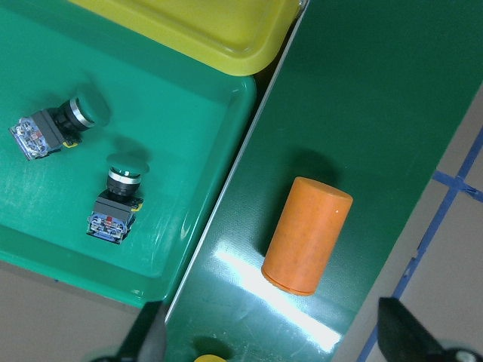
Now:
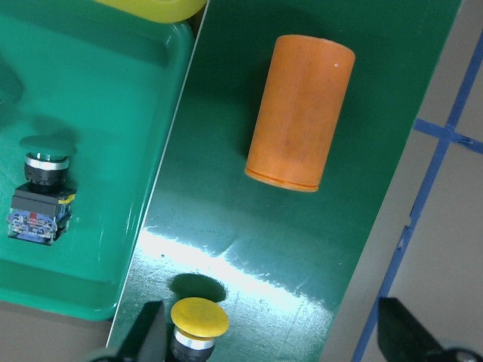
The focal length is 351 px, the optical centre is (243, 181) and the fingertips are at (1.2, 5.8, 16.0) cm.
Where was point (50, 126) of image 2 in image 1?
[128, 145]
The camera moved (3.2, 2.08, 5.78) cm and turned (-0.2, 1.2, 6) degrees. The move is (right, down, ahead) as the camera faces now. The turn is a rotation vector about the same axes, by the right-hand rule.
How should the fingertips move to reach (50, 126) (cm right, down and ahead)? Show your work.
Same point in image 1: (128, 145)
Lens distortion: small
Corrected for the turn = (128, 145) rotated by (0.2, -1.2, -6) degrees = (117, 156)
Shift in x = 117 - 50 = 67 px
Pixels from centre = 117 - 243 = -126 px
Depth = (focal length * move right - pixels from centre * move ahead) / shift = (351 * 3.2 - (-126) * 5.78) / 67 = (1123.2 - (-728.28)) / 67 = 1851.48 / 67 = 27.6 cm
Right of the camera = (x - centre x) * depth / focal length = (50 - 243) * 27.6 / 351 = -15.2 cm
Down from the camera = (y - centre y) * depth / focal length = (126 - 181) * 27.6 / 351 = -4.3 cm
From the fingertips = (right, down, depth) - fingertips = (-15.2, -4.3, 27.6) - (1.2, 5.8, 16.0) = (-16.4, -10.1, 11.6) cm
Between the fingers? no
